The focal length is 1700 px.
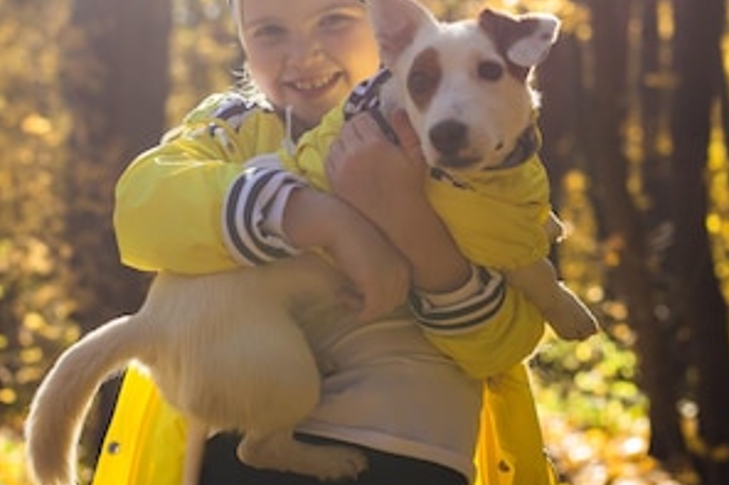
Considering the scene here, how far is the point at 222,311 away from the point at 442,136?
1.48 feet

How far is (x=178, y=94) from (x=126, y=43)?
91.5 ft

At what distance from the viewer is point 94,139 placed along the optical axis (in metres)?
9.59

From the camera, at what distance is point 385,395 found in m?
2.59

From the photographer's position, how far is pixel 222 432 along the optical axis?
2608 mm

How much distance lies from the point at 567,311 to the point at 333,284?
39 cm

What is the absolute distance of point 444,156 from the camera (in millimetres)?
2467

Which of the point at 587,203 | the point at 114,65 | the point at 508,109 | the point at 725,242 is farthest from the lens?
the point at 587,203

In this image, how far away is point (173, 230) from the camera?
2621 millimetres

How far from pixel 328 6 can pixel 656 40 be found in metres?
14.9

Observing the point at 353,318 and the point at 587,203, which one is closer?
the point at 353,318

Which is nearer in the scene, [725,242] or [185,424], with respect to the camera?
[185,424]

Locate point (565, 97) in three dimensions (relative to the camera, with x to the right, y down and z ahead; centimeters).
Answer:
(233, -169, 1995)

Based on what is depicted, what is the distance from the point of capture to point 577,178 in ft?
84.7

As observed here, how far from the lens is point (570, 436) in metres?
15.1

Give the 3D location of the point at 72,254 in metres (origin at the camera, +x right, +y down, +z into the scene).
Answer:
(-1.46, 0.06, 8.41)

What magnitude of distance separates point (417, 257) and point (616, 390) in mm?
12148

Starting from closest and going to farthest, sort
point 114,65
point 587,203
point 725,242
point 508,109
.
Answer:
point 508,109 → point 114,65 → point 725,242 → point 587,203

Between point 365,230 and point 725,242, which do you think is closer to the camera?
point 365,230

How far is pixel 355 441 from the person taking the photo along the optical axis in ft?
8.36

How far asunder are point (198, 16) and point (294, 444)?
111 feet

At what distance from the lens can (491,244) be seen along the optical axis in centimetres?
258

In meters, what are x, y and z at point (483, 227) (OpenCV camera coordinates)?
(0.18, -0.02, 2.57)
